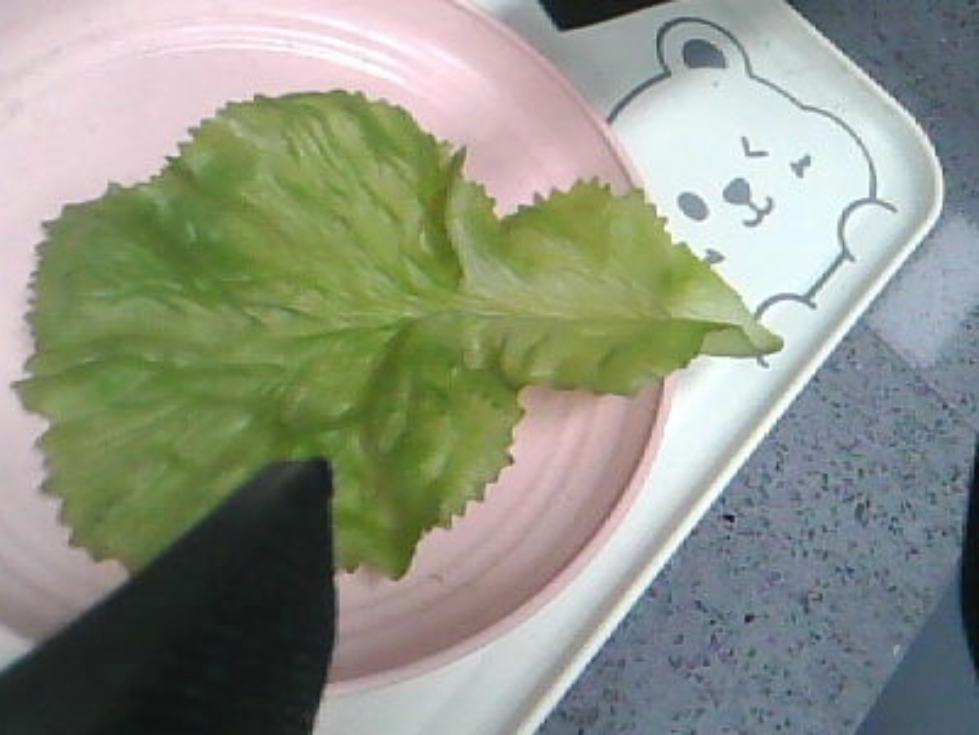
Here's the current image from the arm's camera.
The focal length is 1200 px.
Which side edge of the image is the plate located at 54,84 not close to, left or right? right
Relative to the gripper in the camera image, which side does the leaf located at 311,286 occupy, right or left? left
